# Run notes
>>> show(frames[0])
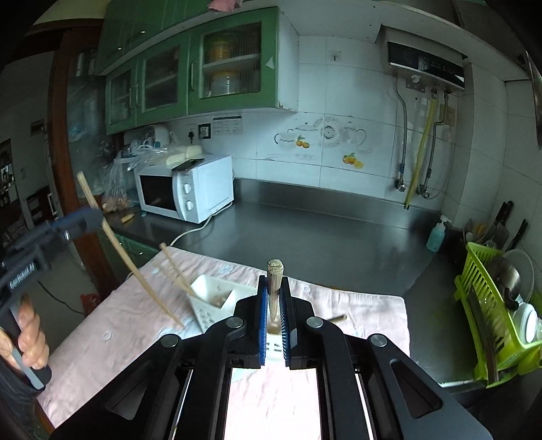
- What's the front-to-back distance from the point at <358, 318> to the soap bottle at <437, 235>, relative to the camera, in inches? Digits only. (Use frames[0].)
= 9.6
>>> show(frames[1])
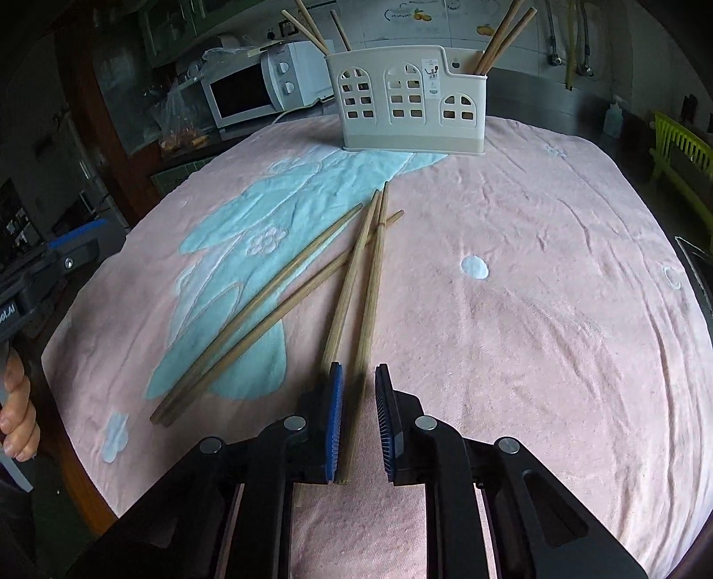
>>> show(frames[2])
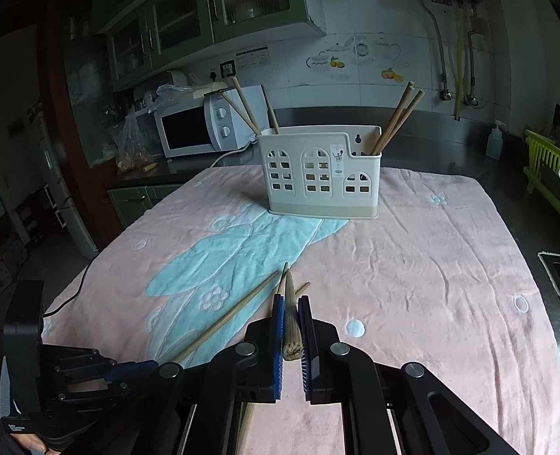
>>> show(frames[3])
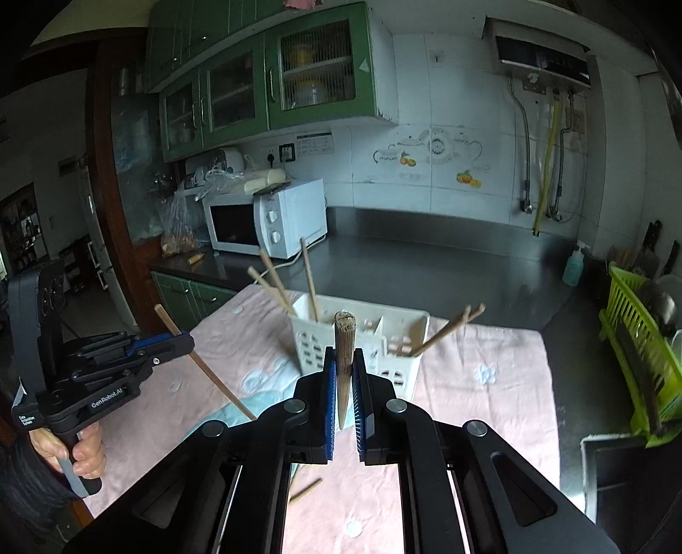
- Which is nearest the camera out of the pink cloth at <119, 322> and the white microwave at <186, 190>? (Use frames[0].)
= pink cloth
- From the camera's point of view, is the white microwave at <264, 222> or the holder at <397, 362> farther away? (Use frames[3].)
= white microwave
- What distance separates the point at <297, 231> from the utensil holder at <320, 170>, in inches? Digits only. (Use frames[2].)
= 4.0
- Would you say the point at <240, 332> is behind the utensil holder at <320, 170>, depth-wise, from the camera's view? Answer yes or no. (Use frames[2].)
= no
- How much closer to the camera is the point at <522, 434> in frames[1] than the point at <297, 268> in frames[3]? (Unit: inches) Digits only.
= 30.2
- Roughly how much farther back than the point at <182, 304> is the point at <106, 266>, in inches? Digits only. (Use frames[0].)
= 25.0
